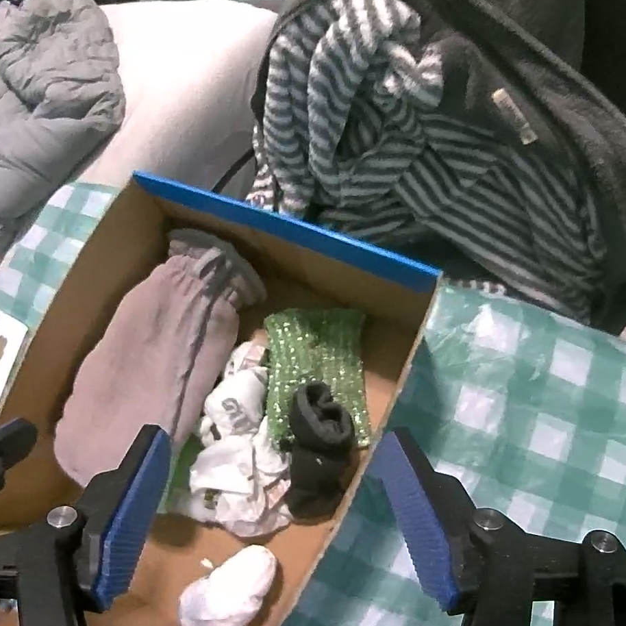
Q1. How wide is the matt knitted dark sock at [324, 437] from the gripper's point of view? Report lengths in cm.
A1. ~4.0 centimeters

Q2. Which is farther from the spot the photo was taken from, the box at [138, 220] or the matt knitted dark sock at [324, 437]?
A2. the box

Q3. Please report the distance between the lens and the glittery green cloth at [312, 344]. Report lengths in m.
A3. ~0.309 meters

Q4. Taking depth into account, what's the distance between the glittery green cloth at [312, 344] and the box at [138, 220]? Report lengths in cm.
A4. ~16.4 centimeters

